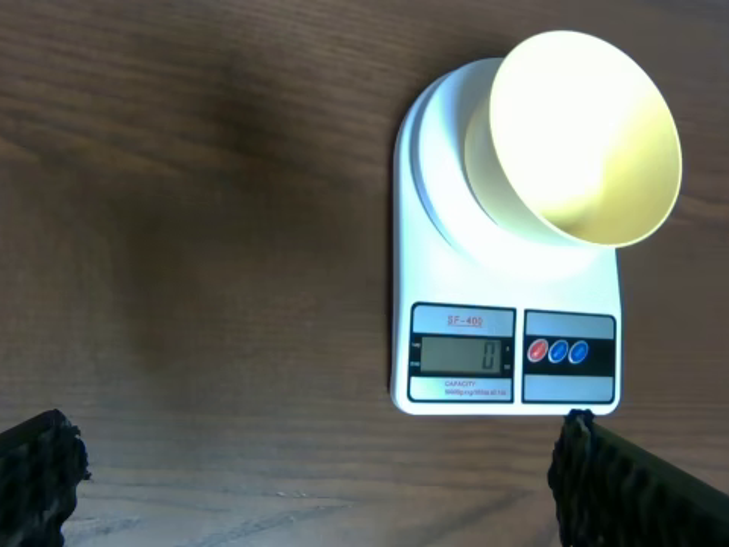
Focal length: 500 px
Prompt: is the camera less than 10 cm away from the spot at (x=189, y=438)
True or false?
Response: False

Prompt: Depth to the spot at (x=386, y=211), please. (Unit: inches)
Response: 12.2 in

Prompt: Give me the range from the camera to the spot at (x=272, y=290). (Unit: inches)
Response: 10.8 in

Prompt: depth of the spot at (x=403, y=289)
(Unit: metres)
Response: 0.280 m

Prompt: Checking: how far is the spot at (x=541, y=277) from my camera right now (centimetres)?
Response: 30.9 cm

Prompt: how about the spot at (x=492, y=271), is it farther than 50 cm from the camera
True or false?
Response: False

